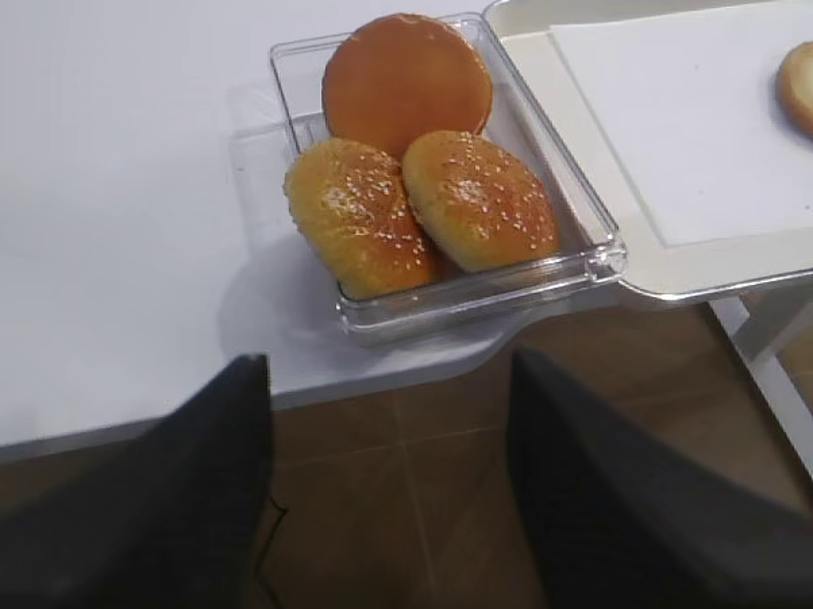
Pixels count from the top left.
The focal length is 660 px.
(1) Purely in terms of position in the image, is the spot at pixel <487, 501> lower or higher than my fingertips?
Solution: lower
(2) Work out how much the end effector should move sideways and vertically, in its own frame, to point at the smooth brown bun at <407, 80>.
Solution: right by 1.3 centimeters and up by 4.1 centimeters
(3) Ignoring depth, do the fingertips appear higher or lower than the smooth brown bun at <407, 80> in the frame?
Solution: lower
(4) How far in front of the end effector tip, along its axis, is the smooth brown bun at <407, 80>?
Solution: 21.3 centimeters
